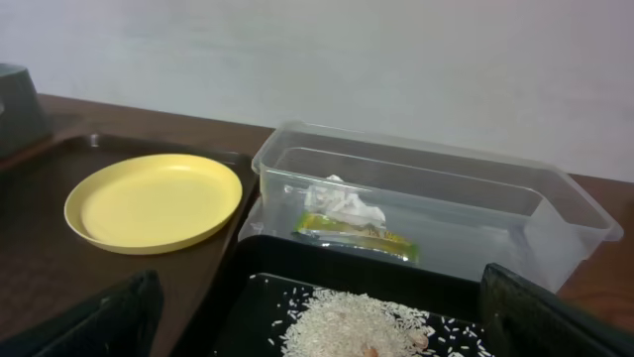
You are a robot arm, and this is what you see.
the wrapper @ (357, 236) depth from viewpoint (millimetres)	337
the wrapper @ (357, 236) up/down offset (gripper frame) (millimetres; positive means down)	125
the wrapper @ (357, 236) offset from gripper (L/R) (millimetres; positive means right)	44
